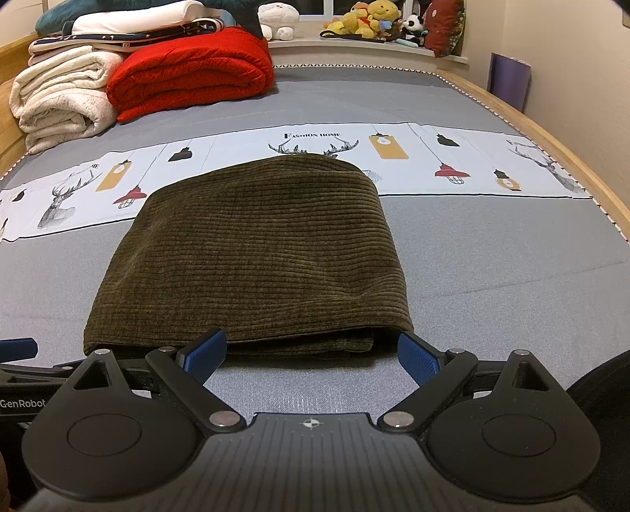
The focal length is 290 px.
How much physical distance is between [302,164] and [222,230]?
127 mm

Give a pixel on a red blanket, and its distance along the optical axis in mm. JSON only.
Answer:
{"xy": [188, 71], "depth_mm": 712}

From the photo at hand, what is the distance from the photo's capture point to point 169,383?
69 mm

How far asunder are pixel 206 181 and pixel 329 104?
0.583 meters

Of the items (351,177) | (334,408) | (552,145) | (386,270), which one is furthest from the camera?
(552,145)

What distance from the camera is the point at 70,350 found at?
25.4 centimetres

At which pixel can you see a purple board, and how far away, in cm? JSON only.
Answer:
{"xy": [508, 78], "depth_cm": 92.9}

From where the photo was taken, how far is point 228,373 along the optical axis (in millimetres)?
253

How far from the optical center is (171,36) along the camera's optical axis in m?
0.703

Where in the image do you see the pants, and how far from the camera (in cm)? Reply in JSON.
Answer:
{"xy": [251, 251], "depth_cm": 28.3}

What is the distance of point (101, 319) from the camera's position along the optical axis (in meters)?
0.244

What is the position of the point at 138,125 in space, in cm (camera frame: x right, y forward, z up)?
(-59.0, 76.3, 47.0)

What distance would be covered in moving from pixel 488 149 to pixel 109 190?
876mm

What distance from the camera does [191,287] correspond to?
0.260 metres

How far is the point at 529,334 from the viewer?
0.274m

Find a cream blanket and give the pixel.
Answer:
(58, 99)

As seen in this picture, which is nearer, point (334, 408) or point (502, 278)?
point (334, 408)

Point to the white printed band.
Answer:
(414, 157)

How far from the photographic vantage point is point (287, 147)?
567 mm

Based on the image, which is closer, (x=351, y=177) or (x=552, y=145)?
(x=351, y=177)

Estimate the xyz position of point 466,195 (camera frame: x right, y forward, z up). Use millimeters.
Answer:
(262, 455, 125)

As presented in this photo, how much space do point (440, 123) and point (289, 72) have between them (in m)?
0.771
